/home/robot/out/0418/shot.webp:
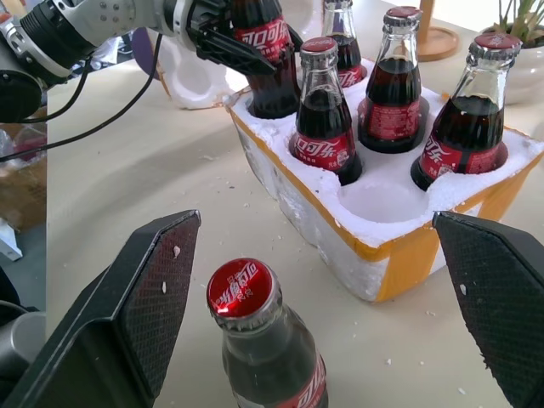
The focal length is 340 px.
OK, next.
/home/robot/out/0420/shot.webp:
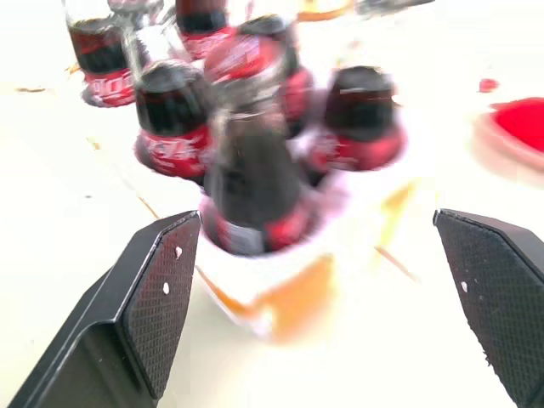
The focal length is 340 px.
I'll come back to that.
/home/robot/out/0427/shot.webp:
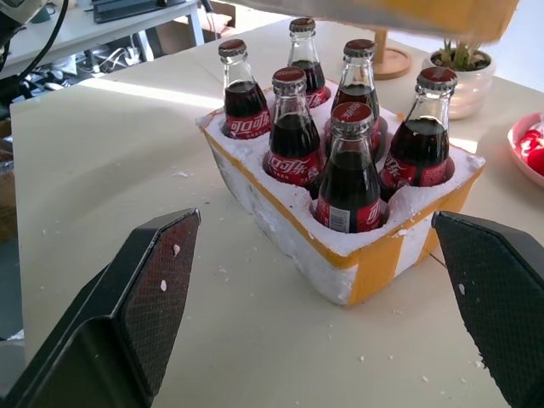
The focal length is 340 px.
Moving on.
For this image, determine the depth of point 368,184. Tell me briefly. 0.236 m from the camera.
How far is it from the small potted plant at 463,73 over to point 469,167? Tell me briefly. 0.268 m
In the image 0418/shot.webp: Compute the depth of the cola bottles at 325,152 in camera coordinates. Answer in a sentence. It's 0.274 m away.
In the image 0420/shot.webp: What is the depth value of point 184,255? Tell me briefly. Roughly 0.086 m.
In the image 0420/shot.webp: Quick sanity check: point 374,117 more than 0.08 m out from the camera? Yes.
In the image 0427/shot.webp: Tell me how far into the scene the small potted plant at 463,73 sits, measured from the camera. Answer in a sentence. I'd say 0.469 m.
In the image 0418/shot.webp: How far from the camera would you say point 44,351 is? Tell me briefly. Somewhere near 0.053 m.
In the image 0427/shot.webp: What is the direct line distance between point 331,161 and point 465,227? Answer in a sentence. That's roughly 0.153 m.
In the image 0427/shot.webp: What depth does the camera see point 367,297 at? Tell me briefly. About 0.311 m from the camera.
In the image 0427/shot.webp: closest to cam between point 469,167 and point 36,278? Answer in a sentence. That would be point 469,167.
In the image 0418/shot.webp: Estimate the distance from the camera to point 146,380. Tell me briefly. 0.065 m, roughly.
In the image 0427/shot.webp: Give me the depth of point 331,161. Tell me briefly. Estimated at 0.235 m.
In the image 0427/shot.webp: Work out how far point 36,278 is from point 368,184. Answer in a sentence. It comes to 0.394 m.
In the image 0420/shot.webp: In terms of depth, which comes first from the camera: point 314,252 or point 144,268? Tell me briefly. Going with point 144,268.
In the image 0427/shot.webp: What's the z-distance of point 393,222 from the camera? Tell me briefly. 0.253 m, roughly.
